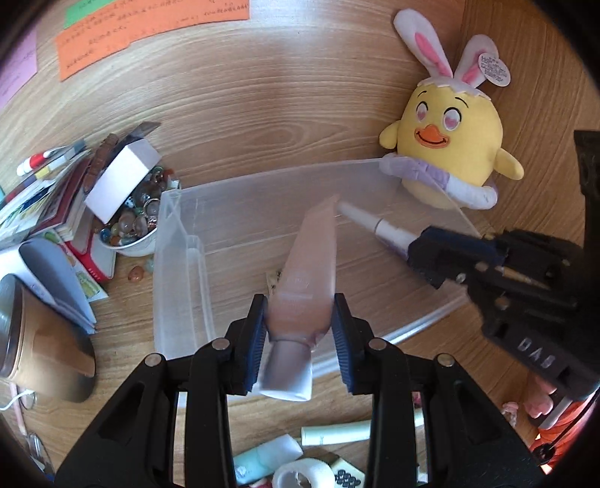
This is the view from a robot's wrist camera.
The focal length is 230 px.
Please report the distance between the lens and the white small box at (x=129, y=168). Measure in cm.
15.1 cm, roughly.
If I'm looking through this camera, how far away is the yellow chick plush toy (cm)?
Depth: 20.0 cm.
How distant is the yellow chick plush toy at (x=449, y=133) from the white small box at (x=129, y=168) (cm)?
Estimated: 32.6 cm.
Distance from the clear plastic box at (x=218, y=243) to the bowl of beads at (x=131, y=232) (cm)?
Somewhere around 9.2 cm.
